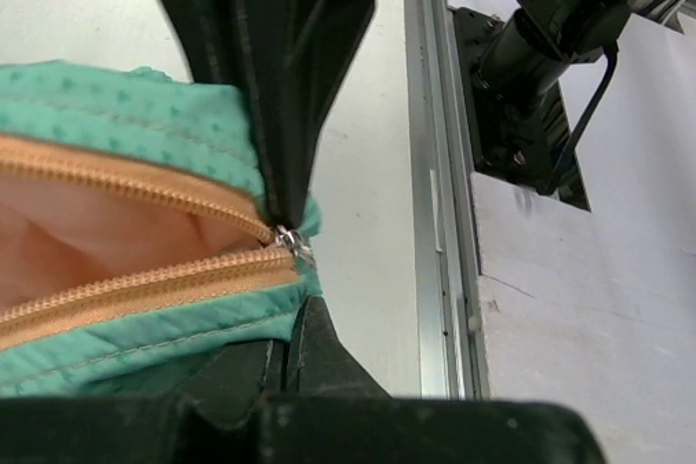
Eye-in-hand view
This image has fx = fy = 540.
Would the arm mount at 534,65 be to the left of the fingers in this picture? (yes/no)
No
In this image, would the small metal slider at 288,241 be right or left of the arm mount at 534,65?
Left
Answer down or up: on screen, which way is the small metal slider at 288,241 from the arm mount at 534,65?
Down
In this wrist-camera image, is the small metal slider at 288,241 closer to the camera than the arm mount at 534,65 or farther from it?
Closer
